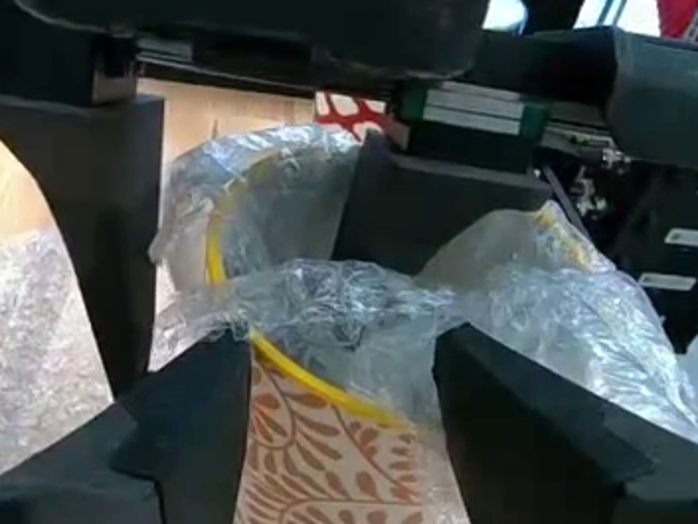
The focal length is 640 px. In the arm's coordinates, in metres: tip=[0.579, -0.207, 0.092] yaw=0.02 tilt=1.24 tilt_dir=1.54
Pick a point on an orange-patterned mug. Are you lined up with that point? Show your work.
Orange-patterned mug: at (331, 481)
Spot straight below the gripper: (344, 354)
Offset right in the picture ≈ 0.002 m
Offset up in the picture ≈ -0.011 m
Picture right, in the arm's axes = (cos(yaw), sin(yaw)) = (cos(0.02), sin(0.02)) = (1.000, 0.020)
Picture up, in the arm's axes = (-sin(yaw), cos(yaw)) = (-0.020, 1.000)
Move = offset right × picture right + offset up × picture up = 0.002 × (1.000, 0.020) + (-0.011) × (-0.020, 1.000) = (0.002, -0.011) m
Target = tip + move = (0.579, -0.207) + (0.002, -0.011) = (0.581, -0.218) m
Distance to move = √(0.002² + (-0.011)²) = 0.011 m
Lined up (within 0.02 m)? 0.011 < 0.02, so yes
